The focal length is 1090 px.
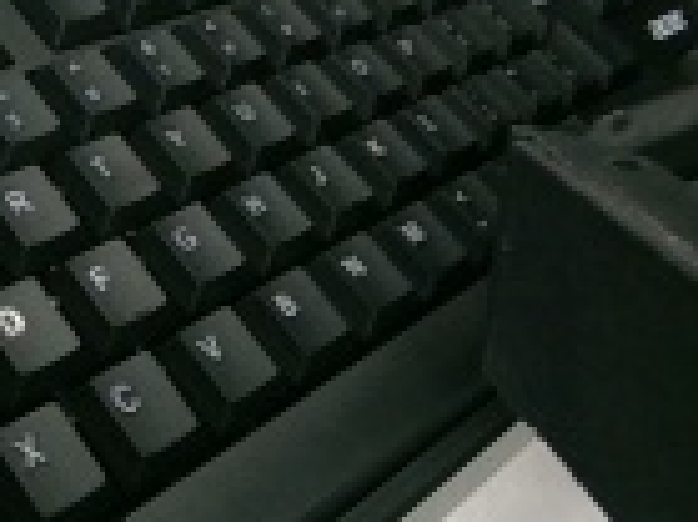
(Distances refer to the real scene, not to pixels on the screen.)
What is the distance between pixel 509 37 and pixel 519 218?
0.621ft

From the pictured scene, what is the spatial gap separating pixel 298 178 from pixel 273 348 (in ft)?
0.128

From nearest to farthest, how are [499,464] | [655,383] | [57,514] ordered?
[655,383] < [57,514] < [499,464]

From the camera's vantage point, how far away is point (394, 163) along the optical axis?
231mm

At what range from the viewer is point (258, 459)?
175mm

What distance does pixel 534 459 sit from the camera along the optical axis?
0.757ft

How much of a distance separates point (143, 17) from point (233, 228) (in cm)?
5.4

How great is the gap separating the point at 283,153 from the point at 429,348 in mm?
47

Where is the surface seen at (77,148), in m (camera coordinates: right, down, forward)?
(-0.048, -0.020, 0.189)

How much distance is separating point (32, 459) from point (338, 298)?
0.071m

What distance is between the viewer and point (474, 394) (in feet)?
0.683

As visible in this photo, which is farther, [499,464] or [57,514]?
[499,464]

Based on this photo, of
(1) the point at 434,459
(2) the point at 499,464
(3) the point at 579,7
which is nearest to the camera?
(1) the point at 434,459

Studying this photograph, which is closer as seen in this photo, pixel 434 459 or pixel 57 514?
pixel 57 514

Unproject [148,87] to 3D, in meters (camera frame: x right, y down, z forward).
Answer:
(-0.039, -0.034, 0.210)

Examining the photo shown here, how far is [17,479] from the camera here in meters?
0.150

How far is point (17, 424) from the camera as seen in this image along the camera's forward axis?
0.507 ft

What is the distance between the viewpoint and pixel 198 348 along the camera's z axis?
179mm

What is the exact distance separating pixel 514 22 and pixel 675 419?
0.214 meters

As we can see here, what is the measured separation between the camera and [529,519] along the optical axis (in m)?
0.221

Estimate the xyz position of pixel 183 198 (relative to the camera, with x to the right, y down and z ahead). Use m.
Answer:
(-0.030, -0.011, 0.200)

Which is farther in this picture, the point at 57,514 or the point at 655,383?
the point at 57,514

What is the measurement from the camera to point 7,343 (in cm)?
16.0
